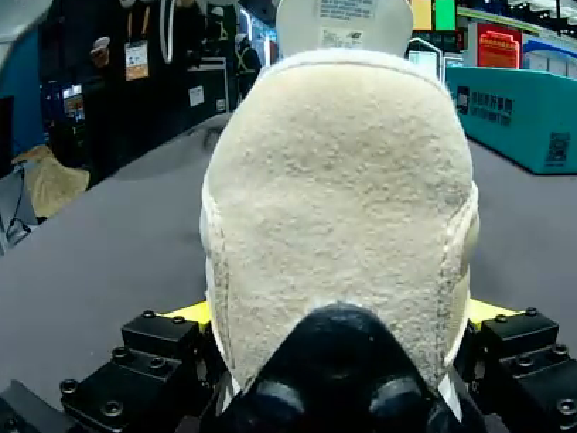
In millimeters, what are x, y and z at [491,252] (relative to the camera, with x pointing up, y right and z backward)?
(-29, 142, -177)

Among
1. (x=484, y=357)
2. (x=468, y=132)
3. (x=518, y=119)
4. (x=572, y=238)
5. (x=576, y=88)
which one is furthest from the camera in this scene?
(x=468, y=132)

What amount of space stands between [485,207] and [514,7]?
830.0cm

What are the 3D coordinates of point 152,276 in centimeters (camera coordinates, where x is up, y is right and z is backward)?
(-4.2, -9.5, -18.9)

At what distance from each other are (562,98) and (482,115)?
0.607 ft

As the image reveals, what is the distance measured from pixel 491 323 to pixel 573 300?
123 mm

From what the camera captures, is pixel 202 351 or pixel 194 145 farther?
pixel 194 145

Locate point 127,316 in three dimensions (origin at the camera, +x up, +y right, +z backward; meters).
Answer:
(-0.060, -0.098, -0.155)

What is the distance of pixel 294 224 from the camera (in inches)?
2.33

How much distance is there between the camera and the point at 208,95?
7.754 feet

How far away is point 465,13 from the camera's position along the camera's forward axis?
505.5 cm

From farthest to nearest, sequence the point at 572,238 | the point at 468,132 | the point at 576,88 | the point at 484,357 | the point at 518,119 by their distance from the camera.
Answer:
the point at 468,132, the point at 518,119, the point at 576,88, the point at 572,238, the point at 484,357

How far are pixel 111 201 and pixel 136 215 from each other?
0.243 feet

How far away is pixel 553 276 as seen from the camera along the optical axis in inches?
5.45

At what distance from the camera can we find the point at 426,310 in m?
0.06

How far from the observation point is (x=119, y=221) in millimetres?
267

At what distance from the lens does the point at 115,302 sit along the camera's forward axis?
6.52 inches

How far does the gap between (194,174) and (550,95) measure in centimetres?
47.5

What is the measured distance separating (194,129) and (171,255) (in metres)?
0.55

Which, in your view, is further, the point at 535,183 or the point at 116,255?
the point at 535,183

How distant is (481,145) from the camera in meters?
0.44

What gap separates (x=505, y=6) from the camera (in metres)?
4.48

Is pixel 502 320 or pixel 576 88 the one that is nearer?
pixel 502 320
